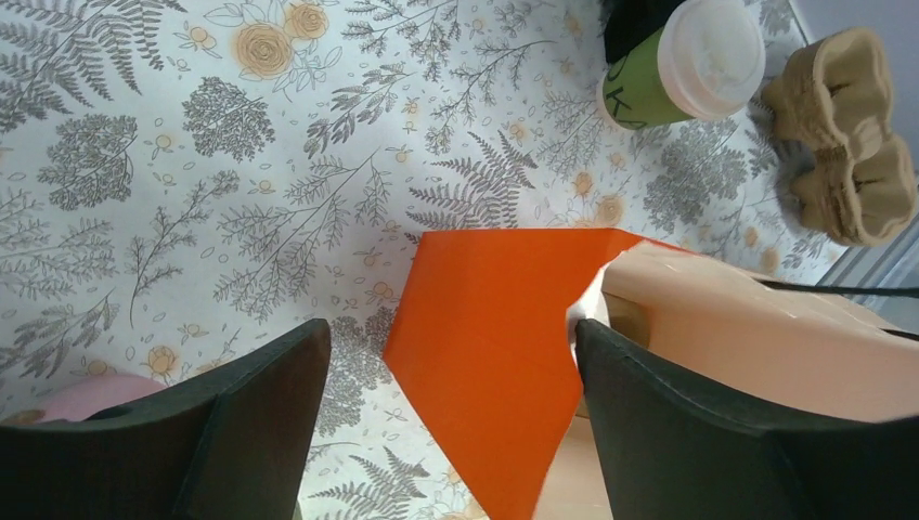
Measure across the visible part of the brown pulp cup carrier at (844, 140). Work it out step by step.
Physical size ≈ 21.2 cm
Opposite edges: (814, 43), (876, 244)
Size in the image = sqrt((876 - 814)^2 + (244 - 43)^2) = 210 px
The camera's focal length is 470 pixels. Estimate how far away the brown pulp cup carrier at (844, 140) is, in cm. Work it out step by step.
Depth = focal length * physical size / size in the image = 470 * 21.2 / 210 = 47.4 cm
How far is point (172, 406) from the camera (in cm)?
7.8
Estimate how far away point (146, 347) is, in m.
0.33
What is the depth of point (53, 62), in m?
0.30
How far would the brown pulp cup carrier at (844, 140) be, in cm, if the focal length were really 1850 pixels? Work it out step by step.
Depth = focal length * physical size / size in the image = 1850 * 21.2 / 210 = 186.8 cm
